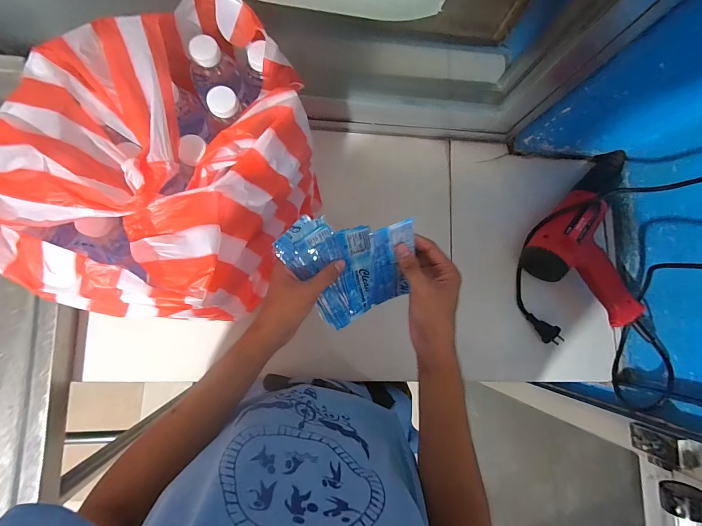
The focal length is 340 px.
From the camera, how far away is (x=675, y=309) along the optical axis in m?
0.57

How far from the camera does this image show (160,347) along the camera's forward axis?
1.806ft

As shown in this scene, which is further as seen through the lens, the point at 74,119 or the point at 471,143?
the point at 471,143

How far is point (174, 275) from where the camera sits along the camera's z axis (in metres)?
0.32

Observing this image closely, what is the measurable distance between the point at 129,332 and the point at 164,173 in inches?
13.45

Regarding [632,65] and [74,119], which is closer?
[74,119]

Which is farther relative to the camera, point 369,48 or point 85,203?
point 369,48

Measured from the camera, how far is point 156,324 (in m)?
0.55

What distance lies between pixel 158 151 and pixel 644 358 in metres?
0.76

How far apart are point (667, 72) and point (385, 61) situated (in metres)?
0.40

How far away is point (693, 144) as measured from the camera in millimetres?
505

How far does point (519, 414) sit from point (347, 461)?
162.5 cm

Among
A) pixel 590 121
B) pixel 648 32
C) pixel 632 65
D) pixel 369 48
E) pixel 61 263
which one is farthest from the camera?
pixel 369 48

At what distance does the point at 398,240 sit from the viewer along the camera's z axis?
376 millimetres

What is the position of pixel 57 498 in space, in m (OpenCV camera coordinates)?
(-0.405, 0.325, 0.467)

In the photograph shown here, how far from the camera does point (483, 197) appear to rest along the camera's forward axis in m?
0.61

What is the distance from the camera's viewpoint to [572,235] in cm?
52.9

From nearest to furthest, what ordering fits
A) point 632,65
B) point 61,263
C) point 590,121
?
point 61,263 < point 632,65 < point 590,121

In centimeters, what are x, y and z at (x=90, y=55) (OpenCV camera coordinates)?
(-25.7, -20.4, 33.3)

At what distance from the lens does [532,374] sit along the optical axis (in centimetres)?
58.0

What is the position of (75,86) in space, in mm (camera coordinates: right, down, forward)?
(-268, -172, 329)

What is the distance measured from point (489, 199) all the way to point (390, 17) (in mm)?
347

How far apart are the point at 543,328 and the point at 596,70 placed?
380mm
